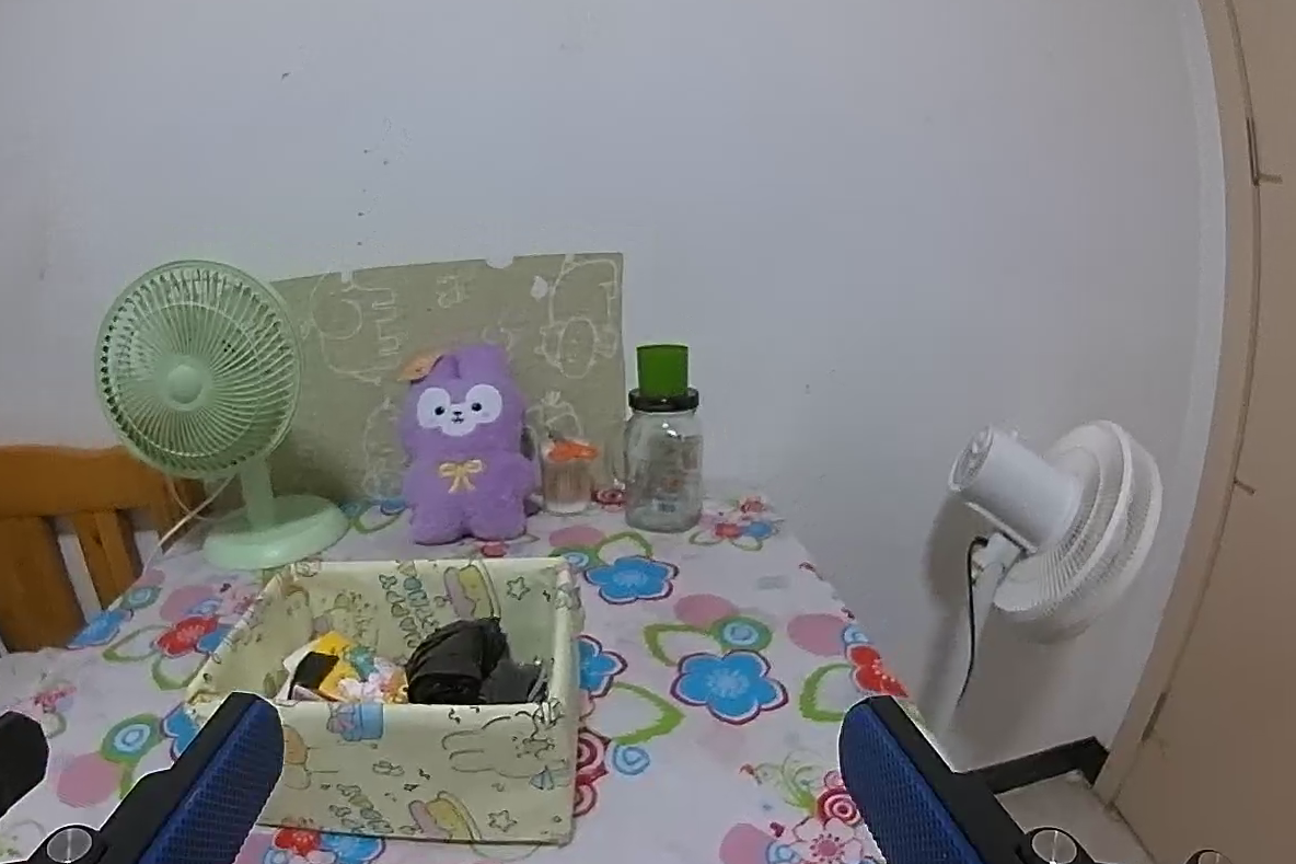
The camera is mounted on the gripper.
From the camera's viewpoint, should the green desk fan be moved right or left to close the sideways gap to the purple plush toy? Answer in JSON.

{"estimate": "right"}

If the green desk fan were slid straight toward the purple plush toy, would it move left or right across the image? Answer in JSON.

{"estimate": "right"}

